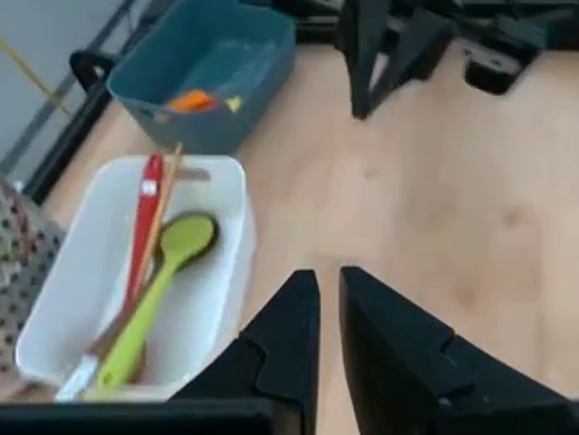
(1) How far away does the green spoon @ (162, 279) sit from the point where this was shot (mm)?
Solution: Close to 416 mm.
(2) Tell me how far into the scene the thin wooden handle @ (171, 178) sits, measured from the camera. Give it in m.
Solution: Approximately 0.442 m.
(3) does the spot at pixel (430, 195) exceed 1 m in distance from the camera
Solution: No
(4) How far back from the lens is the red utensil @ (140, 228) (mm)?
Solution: 431 mm from the camera.
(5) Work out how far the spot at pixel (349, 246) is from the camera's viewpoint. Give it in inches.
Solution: Estimated at 18.3 in.
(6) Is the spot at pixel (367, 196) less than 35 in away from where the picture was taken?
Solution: Yes
